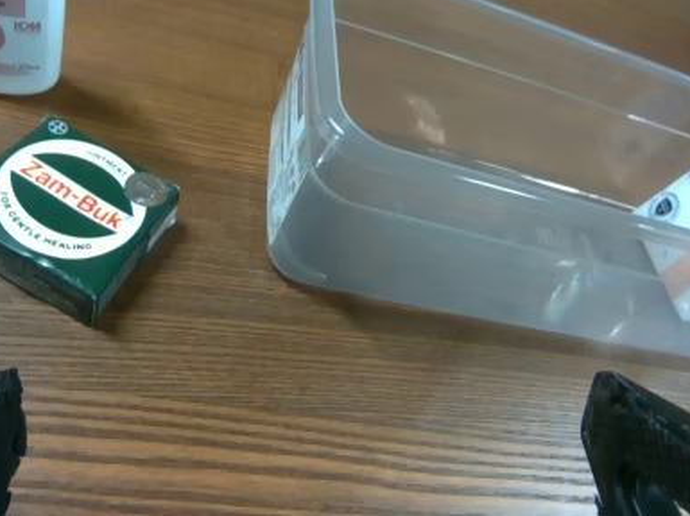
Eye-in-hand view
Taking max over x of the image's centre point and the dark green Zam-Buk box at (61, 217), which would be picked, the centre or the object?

The centre

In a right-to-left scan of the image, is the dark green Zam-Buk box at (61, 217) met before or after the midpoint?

After

